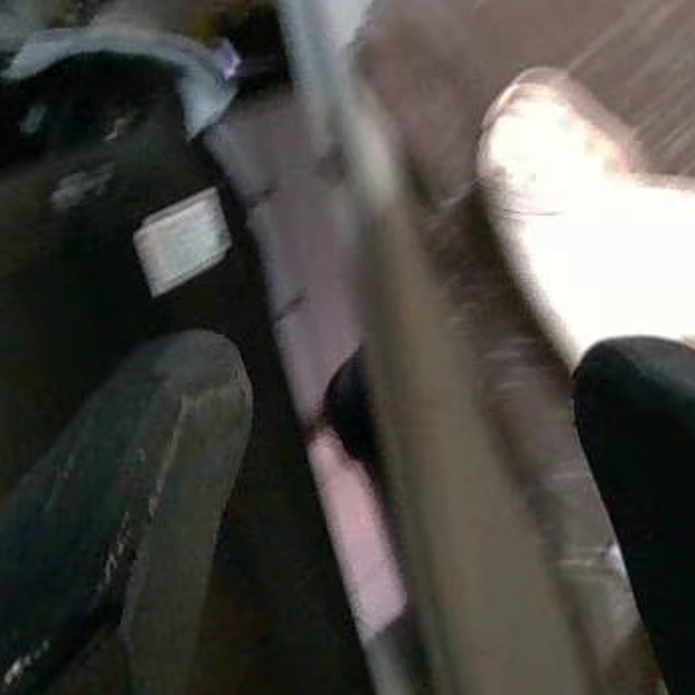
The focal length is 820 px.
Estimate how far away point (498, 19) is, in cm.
37.4
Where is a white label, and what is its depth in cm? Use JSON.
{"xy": [184, 240], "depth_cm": 55.1}
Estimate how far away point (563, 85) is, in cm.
38.0
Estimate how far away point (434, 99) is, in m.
0.353
